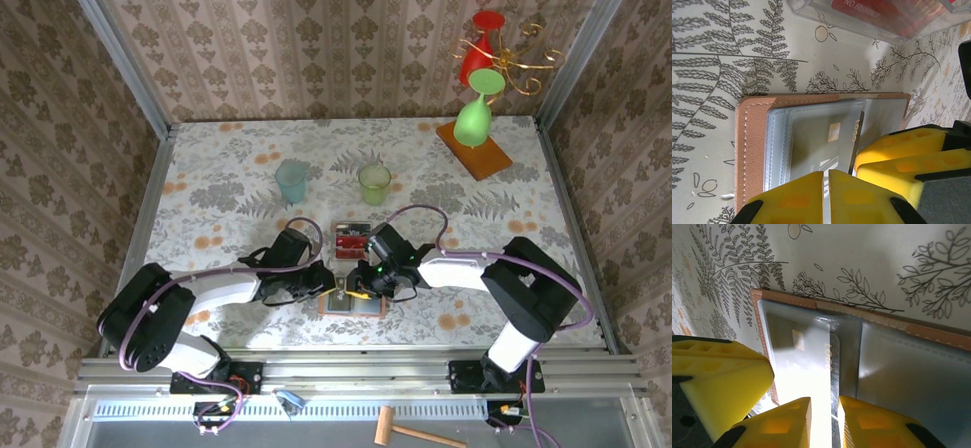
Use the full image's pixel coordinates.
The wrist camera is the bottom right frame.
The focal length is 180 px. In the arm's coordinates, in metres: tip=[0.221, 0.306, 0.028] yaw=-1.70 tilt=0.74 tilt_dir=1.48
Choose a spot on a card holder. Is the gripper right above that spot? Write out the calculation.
Card holder: at (882, 315)
Spot straight below the gripper: (839, 392)
Offset right in the image: about 0.017 m
Offset up in the image: about 0.049 m
Image right, in the arm's axes = (cos(yaw), sin(yaw)) = (cos(-1.70), sin(-1.70)) = (-0.129, -0.992)
Image up, in the arm's axes = (-sin(yaw), cos(yaw)) = (0.992, -0.129)
Move = offset right * image right + offset up * image up = 0.017 * (-0.129, -0.992) + 0.049 * (0.992, -0.129) = (0.046, -0.023) m
New position = tip + move = (0.221, 0.306) + (0.046, -0.023) = (0.267, 0.283) m
Distance to move = sqrt(0.046^2 + (-0.023)^2) = 0.051 m
Lined up (within 0.02 m)? 0.051 >= 0.02, so no
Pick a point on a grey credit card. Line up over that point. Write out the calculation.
Grey credit card: at (807, 364)
Spot straight below the gripper: (839, 392)
Offset right in the image: about -0.023 m
Offset up in the image: about 0.009 m
Image right, in the arm's axes = (cos(yaw), sin(yaw)) = (cos(-1.70), sin(-1.70)) = (-0.129, -0.992)
Image up, in the arm's axes = (-sin(yaw), cos(yaw)) = (0.992, -0.129)
Move = offset right * image right + offset up * image up = -0.023 * (-0.129, -0.992) + 0.009 * (0.992, -0.129) = (0.012, 0.022) m
New position = tip + move = (0.221, 0.306) + (0.012, 0.022) = (0.233, 0.328) m
Distance to move = sqrt(0.012^2 + 0.022^2) = 0.025 m
Already lined up (within 0.02 m)? 0.025 >= 0.02, so no
